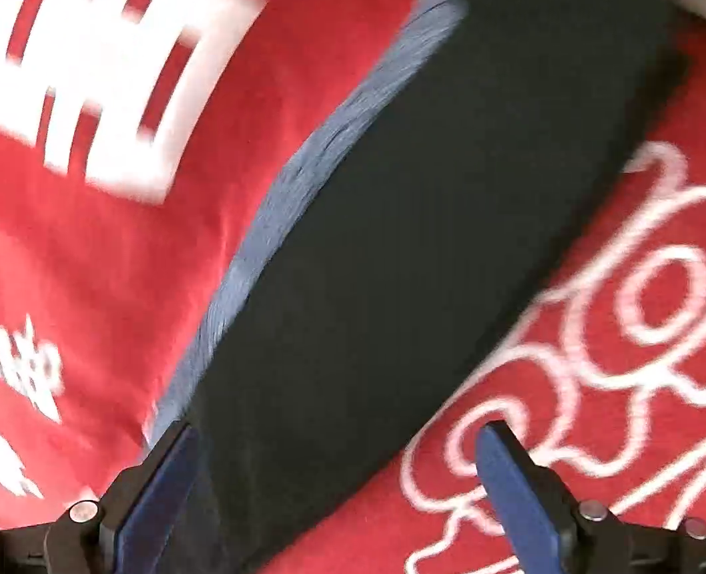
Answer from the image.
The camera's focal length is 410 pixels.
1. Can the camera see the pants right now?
yep
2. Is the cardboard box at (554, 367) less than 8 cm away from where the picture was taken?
no cardboard box in view
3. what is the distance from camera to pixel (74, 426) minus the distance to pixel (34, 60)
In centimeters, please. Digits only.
25.7
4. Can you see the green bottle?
nope
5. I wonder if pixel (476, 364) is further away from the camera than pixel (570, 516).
yep
